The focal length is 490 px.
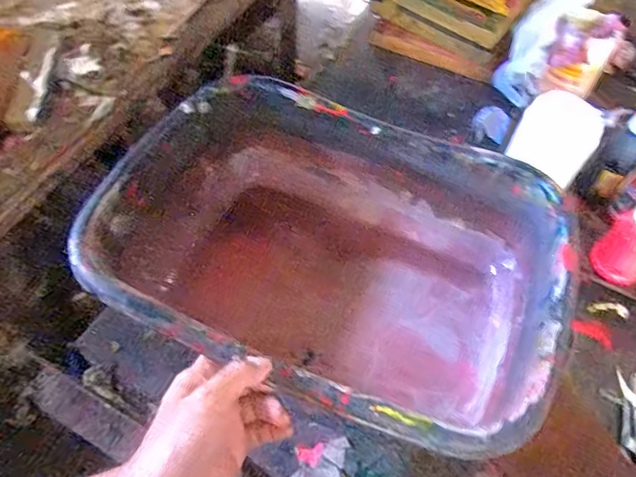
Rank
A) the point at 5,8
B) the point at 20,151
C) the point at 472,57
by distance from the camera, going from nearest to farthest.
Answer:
the point at 472,57 → the point at 20,151 → the point at 5,8

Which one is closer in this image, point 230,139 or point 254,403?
point 254,403

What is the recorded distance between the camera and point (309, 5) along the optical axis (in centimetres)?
251.8

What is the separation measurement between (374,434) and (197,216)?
0.345m

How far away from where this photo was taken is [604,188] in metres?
0.682

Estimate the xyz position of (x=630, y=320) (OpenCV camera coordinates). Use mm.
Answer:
(402, 105, 601)

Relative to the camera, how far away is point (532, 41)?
28.17 inches

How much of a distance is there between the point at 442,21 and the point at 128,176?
57.4 cm

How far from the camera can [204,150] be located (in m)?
0.627

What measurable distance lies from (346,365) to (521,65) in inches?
21.39

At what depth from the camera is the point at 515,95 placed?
0.787m

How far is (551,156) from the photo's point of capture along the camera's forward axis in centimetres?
62.9

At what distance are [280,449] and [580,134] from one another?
1.710 feet

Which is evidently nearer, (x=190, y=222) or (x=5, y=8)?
(x=190, y=222)

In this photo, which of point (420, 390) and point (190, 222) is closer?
point (420, 390)

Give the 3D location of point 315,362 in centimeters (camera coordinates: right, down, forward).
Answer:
(-0.1, 14.0, 57.3)

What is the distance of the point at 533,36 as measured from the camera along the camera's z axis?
0.713 m

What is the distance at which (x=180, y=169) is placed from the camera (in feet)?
2.011

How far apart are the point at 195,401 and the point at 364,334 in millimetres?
262

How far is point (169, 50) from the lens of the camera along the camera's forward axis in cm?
120.8

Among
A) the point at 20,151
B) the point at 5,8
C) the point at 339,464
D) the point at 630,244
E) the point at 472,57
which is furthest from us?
the point at 5,8

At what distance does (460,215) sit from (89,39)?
1.060m

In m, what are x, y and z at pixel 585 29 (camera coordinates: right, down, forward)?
(0.413, -0.323, 0.701)
